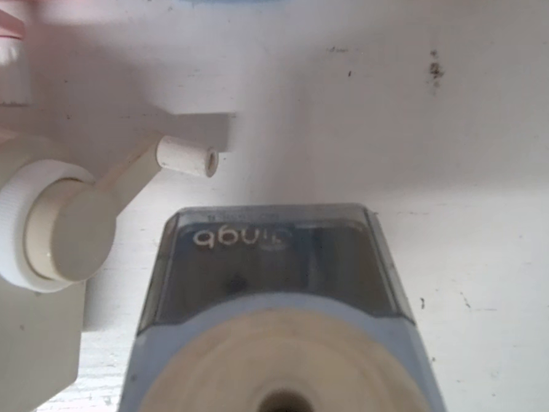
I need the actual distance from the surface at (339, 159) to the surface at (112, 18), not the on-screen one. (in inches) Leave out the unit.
3.7

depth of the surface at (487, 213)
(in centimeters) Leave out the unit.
16.1

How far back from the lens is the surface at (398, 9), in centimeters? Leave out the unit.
15.2

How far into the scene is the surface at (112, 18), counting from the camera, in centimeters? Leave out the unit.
15.2

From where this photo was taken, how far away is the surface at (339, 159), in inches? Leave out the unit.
6.2

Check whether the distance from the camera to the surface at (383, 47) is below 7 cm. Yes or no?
No

